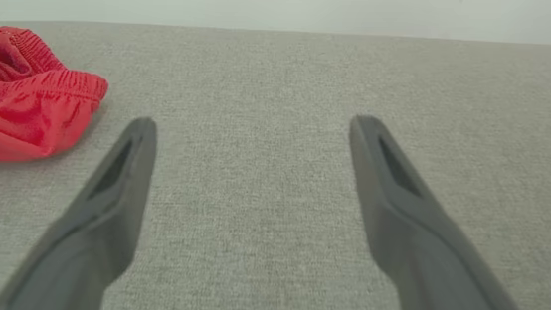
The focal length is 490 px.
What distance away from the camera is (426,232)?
0.081 m

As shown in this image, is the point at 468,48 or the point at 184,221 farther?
the point at 468,48

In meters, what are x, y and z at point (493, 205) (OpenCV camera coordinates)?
(0.116, 0.027, 0.265)

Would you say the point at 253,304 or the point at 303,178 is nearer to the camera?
the point at 253,304

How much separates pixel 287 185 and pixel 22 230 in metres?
0.136

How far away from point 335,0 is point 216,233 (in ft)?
1.486

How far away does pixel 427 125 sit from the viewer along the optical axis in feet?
1.052

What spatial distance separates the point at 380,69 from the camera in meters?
0.387

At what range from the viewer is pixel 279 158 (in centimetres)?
28.2

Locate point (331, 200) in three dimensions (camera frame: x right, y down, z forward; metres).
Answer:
(0.030, 0.024, 0.259)

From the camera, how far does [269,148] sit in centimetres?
28.8

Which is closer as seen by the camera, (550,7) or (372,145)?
(372,145)

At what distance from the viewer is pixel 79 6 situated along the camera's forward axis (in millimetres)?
595

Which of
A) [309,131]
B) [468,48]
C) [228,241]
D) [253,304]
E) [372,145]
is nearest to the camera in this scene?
[372,145]

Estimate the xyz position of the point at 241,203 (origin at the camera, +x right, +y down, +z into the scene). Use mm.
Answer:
(-18, 25, 254)

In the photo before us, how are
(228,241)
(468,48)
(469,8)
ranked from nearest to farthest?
(228,241)
(468,48)
(469,8)

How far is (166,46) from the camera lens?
403mm

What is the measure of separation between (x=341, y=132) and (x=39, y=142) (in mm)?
179

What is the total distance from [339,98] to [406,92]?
53mm

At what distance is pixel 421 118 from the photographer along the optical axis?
0.326 m

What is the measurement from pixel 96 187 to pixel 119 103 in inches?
9.76

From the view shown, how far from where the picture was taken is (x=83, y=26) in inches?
17.33

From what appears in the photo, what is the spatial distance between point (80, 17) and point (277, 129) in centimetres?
42.5
